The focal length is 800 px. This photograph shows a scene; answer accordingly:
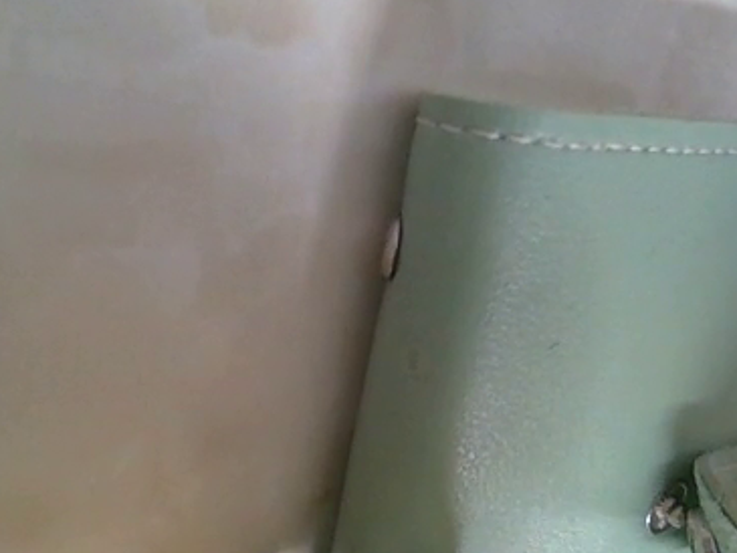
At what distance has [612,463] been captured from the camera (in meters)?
0.098

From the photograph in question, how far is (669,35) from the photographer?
4.20 inches

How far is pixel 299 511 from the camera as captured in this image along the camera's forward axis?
0.296 feet

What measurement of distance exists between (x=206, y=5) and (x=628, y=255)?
0.050m

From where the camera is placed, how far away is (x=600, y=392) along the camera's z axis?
9.1 cm

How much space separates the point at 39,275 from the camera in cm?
6.1

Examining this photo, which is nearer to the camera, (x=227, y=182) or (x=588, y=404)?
(x=227, y=182)

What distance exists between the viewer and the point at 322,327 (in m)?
0.083

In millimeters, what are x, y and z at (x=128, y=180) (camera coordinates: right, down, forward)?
(-19, -8, 63)

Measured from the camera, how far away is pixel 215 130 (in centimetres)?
6.7

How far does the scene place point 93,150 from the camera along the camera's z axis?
61 mm

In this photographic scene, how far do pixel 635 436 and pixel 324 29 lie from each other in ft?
0.204

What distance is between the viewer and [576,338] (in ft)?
0.281

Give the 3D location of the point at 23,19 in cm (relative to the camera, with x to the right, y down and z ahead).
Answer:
(-2.4, -1.8, 5.5)

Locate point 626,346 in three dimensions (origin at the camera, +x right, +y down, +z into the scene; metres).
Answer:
(0.029, 0.008, 0.091)

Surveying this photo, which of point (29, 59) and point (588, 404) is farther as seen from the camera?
point (588, 404)

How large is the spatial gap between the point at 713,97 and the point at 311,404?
7.8 centimetres

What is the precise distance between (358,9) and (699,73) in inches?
2.51
